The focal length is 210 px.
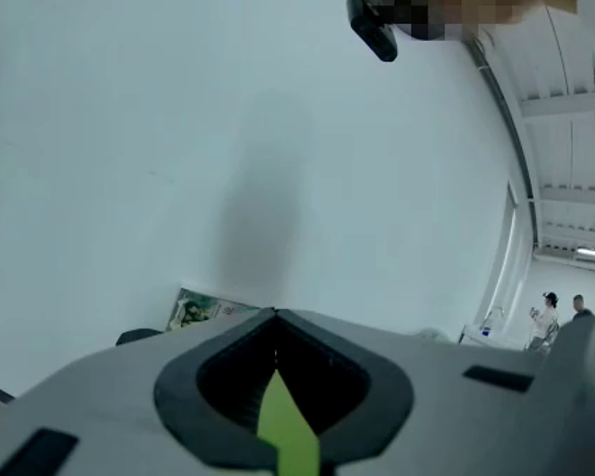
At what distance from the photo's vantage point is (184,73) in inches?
14.59

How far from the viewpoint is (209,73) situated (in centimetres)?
39.8

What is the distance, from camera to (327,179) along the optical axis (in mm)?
607

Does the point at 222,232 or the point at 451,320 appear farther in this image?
the point at 451,320

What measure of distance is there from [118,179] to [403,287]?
105.1cm

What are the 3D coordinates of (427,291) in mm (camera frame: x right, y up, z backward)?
(648, -280, -999)

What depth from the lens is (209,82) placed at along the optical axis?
403mm

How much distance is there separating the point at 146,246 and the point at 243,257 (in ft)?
0.78

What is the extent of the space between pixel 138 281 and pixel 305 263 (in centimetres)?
44.2

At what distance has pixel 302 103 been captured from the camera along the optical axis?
0.53 m

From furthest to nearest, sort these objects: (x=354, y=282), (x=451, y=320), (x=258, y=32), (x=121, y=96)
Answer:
(x=451, y=320) → (x=354, y=282) → (x=258, y=32) → (x=121, y=96)

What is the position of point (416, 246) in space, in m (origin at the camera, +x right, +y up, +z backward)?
(0.511, -0.047, -0.873)

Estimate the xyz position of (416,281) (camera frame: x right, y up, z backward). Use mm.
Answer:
(540, -209, -925)

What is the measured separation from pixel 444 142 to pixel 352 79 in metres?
0.62

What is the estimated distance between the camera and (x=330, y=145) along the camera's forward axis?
0.59 metres

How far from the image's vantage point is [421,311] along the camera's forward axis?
100.9 cm

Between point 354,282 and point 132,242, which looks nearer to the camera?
point 132,242

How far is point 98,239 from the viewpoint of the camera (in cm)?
36.6

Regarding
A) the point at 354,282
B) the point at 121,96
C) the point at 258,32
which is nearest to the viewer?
the point at 121,96

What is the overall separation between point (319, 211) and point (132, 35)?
2.293 feet

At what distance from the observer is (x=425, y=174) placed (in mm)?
836

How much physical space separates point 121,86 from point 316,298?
78.7cm
